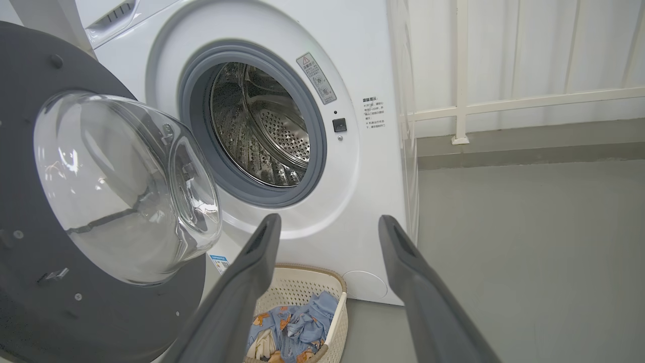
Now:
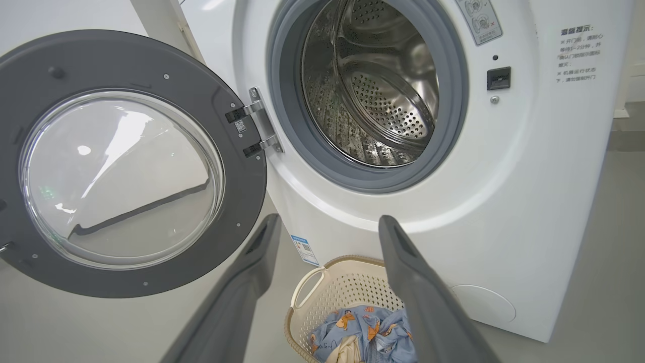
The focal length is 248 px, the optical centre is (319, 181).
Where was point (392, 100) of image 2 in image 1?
[295, 133]
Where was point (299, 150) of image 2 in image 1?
[213, 176]
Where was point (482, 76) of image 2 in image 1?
[330, 123]
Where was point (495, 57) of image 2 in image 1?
[335, 112]
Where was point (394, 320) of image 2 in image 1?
[303, 311]
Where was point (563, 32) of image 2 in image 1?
[364, 100]
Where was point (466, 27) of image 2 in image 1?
[316, 93]
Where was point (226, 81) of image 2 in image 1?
hidden
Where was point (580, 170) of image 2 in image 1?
[391, 179]
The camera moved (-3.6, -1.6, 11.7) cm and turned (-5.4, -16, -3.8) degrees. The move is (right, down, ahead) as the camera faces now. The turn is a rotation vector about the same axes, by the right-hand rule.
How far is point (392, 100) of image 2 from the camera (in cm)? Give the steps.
In image 1: (295, 133)
Lens distortion: small
With the camera's turn undone = (295, 133) rotated by (5.4, 16, 3.8) degrees = (369, 108)
Shift in x = 369 - 392 = -23 px
Pixels from centre = 369 - 319 = 50 px
Depth = (focal length * move right - pixels from centre * move ahead) / shift = (248 * (-3.6) - 50 * 11.7) / (-23) = (-892.8 - 585) / (-23) = -1477.8 / (-23) = 64.3 cm
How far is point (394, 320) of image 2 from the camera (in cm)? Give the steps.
In image 1: (303, 311)
Lens distortion: small
With the camera's turn undone = (303, 311) rotated by (5.4, 16, 3.8) degrees = (365, 285)
Shift in y = 285 - 320 = -35 px
Pixels from centre = 285 - 181 = 104 px
Depth = (focal length * move down - pixels from centre * move ahead) / shift = (248 * (-1.6) - 104 * 11.7) / (-35) = (-396.8 - 1216.8) / (-35) = -1613.6 / (-35) = 46.1 cm
